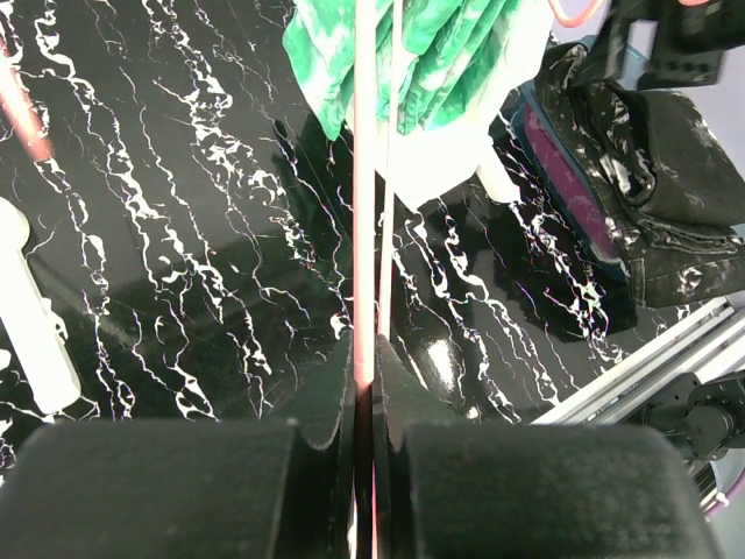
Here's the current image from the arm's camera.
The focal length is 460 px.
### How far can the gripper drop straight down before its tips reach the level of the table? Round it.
About 32 cm.

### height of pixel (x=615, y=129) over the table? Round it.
About 12 cm.

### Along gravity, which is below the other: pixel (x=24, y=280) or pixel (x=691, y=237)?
Pixel (x=24, y=280).

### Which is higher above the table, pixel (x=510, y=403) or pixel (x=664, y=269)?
Pixel (x=664, y=269).

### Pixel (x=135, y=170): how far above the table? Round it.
About 0 cm.

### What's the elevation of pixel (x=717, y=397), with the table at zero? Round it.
About 12 cm.

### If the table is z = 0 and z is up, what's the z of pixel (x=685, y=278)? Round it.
About 11 cm.

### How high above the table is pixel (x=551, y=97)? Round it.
About 9 cm.

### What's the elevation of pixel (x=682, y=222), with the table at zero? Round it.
About 12 cm.

